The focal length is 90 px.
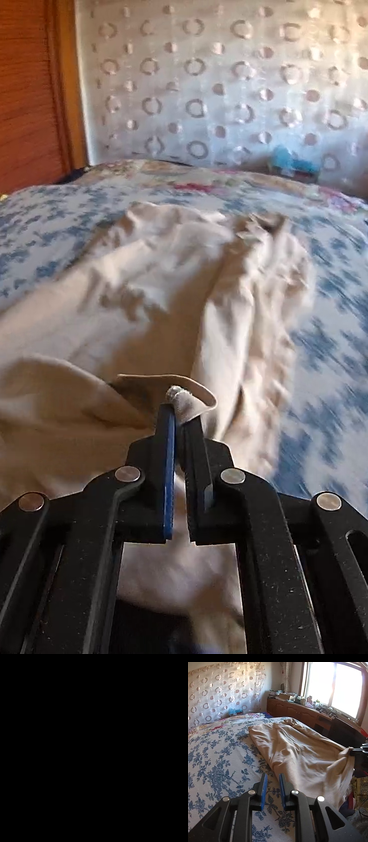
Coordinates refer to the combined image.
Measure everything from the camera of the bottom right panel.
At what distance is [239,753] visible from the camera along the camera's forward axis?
22.5cm

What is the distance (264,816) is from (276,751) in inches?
6.22

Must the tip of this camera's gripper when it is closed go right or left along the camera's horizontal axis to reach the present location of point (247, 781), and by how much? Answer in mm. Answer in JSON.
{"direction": "left", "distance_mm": 58}

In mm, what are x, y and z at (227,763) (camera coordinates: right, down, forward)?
(-132, 30, 193)

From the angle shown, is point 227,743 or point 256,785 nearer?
point 256,785

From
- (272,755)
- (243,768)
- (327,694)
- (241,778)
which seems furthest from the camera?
(327,694)

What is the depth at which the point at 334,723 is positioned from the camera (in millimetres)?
671

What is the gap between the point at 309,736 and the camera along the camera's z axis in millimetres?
289

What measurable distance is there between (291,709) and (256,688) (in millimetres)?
1053

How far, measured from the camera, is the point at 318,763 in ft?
0.692

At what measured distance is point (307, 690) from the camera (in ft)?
5.154

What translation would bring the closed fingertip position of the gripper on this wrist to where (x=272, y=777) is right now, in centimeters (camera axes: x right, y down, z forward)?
(-0.5, 1.9, 5.6)

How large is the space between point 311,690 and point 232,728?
6.629 feet

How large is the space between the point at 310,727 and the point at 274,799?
143.7 cm

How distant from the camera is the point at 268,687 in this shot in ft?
5.908

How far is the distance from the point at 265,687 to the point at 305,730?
2.203m

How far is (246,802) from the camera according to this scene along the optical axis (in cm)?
5.9

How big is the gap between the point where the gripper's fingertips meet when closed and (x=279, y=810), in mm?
72

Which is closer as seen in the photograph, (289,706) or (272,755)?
(272,755)

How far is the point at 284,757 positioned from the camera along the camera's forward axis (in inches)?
7.79

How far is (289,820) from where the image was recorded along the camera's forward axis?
4.62 inches

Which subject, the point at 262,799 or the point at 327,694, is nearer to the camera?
the point at 262,799

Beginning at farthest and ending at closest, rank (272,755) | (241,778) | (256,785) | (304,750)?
(304,750) → (272,755) → (241,778) → (256,785)

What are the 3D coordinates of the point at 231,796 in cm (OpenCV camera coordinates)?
(-9.1, 8.9, 13.4)

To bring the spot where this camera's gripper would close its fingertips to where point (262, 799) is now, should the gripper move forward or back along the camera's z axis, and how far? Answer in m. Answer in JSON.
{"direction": "back", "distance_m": 0.059}

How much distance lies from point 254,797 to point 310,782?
0.136 metres

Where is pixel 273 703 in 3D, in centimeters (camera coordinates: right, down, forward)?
(-9.3, -122.4, 188.6)
